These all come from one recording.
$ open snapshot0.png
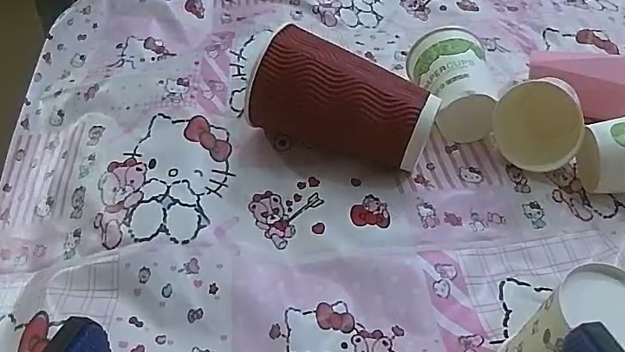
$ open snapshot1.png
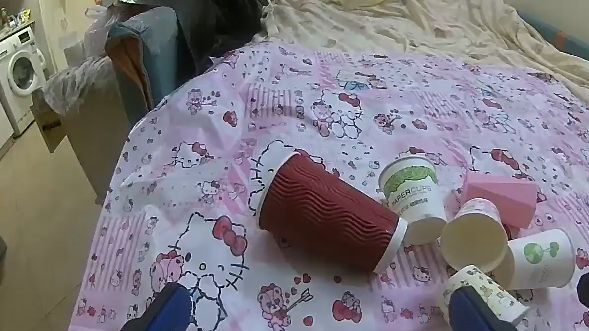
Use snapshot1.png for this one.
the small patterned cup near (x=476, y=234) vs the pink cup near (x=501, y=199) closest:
The small patterned cup
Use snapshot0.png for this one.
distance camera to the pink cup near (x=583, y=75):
42 centimeters
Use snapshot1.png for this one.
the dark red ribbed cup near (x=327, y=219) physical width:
7 centimeters
